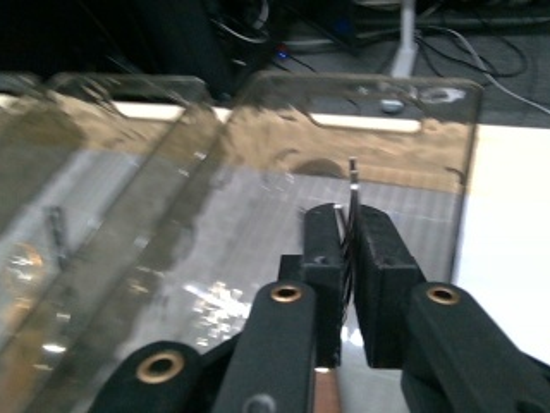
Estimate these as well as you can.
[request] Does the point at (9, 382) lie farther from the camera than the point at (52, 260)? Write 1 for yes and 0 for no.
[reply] 0
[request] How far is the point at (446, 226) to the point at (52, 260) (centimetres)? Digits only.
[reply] 30.3
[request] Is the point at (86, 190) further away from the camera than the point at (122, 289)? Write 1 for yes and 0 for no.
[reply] 1
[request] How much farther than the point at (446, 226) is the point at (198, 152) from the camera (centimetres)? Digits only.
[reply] 5.0
